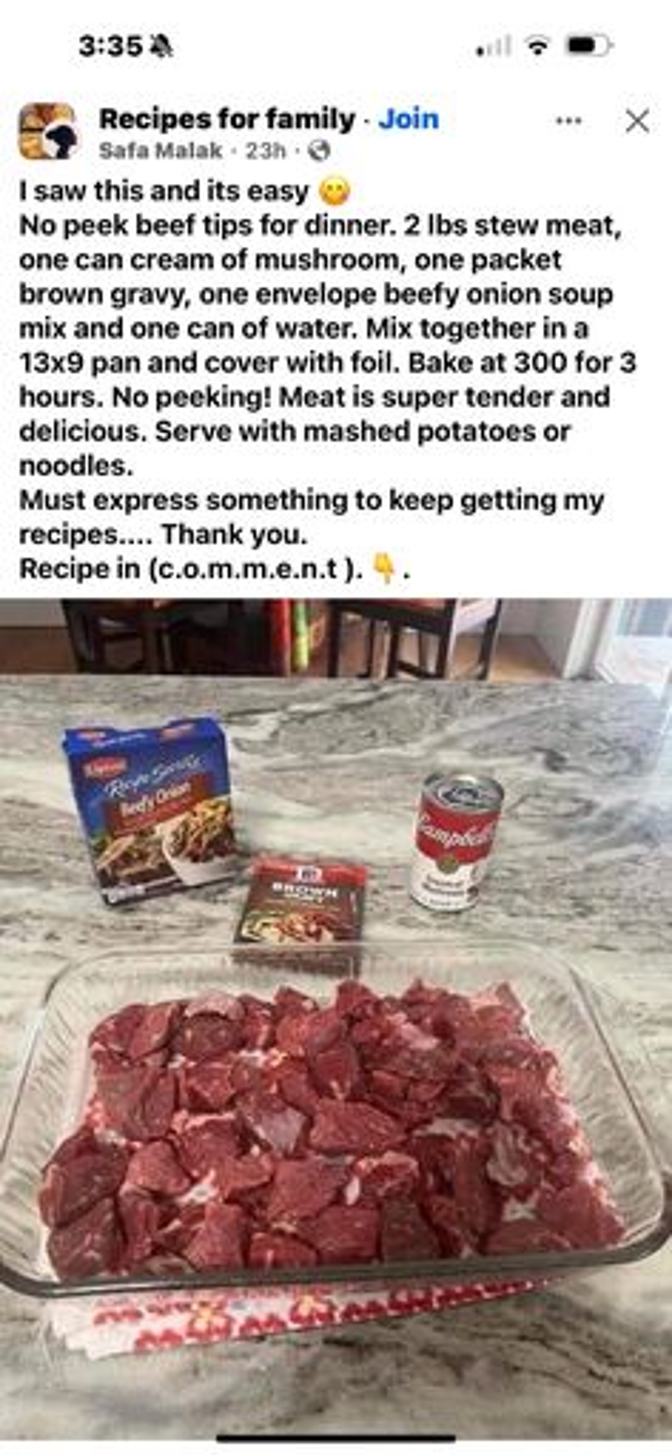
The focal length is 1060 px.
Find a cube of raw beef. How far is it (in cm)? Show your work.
Position in the image: (354, 1128)
Edges: (314, 1126), (405, 1131)
Size in the image = √((405 - 314)² + (1131 - 1126)²) = 91 px
Actual size ≈ 5.2 cm
Distance from the camera = focal length · actual size / size in the image = 1060 · 5.2 / 91 = 60.6 cm
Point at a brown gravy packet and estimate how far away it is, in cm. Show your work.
Position in the image: (303, 904)
Edges: (243, 909), (363, 901)
Size in the image = √((363 - 243)² + (909 - 901)²) = 120 px
Actual size ≈ 8.4 cm
Distance from the camera = focal length · actual size / size in the image = 1060 · 8.4 / 120 = 74.2 cm
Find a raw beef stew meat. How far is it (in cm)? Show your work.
Position in the image: (320, 1140)
Edges: (52, 1157), (576, 1128)
Size in the image = √((576 - 52)² + (1157 - 1128)²) = 525 px
Actual size ≈ 29.8 cm
Distance from the camera = focal length · actual size / size in the image = 1060 · 29.8 / 525 = 60.2 cm
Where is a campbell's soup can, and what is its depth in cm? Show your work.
Position in the image: (454, 838)
Edges: (437, 909), (468, 773)
Size in the image = √((468 - 437)² + (909 - 773)²) = 139 px
Actual size ≈ 9.4 cm
Distance from the camera = focal length · actual size / size in the image = 1060 · 9.4 / 139 = 71.7 cm
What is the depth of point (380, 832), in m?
0.84
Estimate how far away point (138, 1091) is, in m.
0.62
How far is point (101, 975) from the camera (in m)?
0.67
